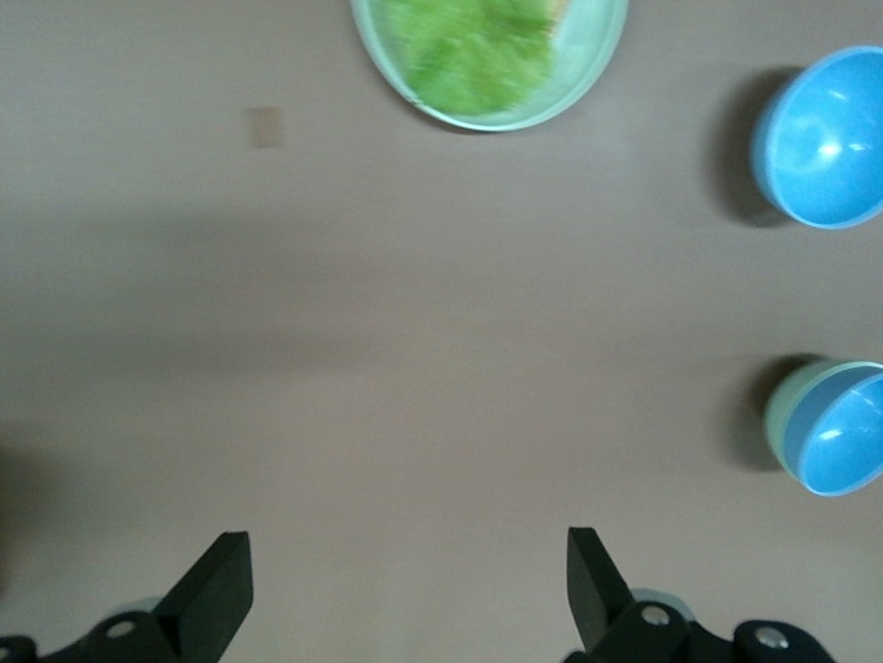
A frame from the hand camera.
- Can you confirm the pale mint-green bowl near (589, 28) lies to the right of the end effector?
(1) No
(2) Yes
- 2
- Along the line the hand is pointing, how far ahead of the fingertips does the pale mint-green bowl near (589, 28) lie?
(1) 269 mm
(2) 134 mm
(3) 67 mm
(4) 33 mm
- 1
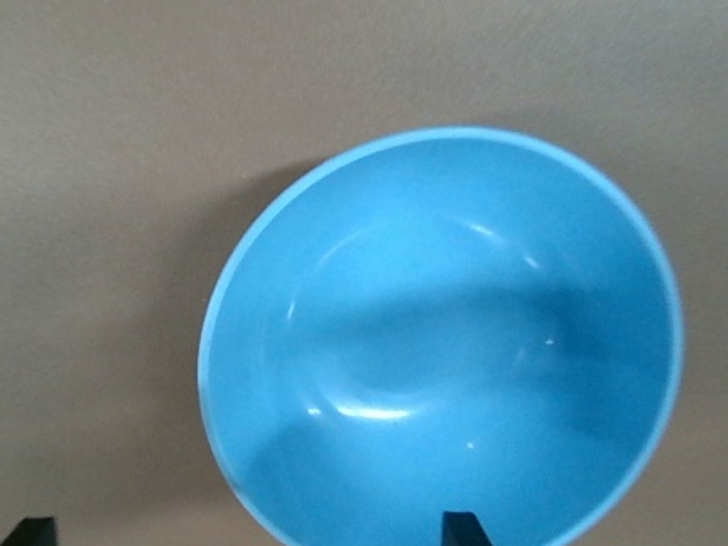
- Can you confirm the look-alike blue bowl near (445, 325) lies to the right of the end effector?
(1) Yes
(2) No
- 1
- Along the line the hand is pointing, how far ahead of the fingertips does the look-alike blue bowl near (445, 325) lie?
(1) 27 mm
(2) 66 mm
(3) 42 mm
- 2
